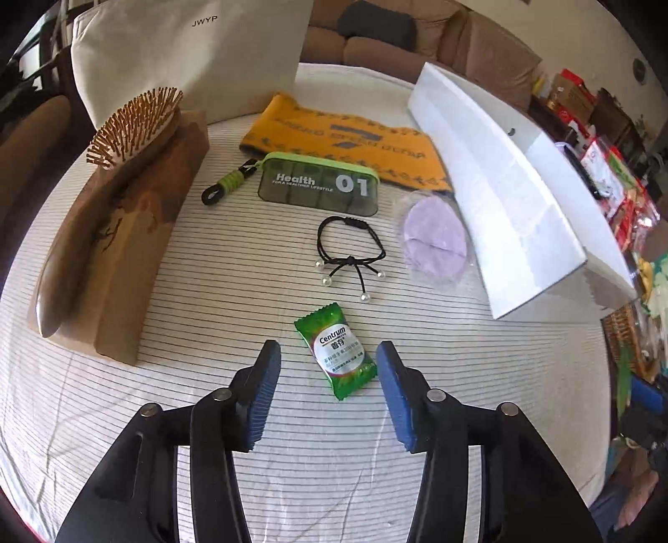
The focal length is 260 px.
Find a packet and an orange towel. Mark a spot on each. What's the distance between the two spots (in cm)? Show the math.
Packet: at (339, 353), depth ≈ 14.9 cm
Orange towel: at (404, 157), depth ≈ 26.6 cm
Offset in the image plane ≈ 20.1 cm
Depth offset = 26.6 - 14.9 = 11.7 cm
Straight-line distance = √(offset in the image plane² + depth offset²) = √(20.1² + 11.7²) = 23.3 cm
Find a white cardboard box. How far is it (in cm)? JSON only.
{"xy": [497, 178], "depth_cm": 18.0}
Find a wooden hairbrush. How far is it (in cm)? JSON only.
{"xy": [135, 134], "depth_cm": 12.1}
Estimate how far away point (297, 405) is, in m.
0.14
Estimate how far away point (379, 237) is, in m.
0.21
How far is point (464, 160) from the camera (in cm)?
22.8
